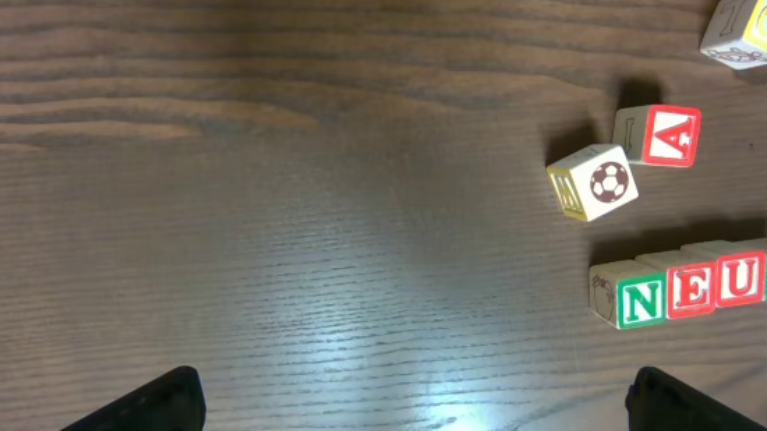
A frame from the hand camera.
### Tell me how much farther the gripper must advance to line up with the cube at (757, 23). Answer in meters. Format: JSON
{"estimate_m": 0.180}

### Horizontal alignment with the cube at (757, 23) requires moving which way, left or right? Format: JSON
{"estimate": "right"}

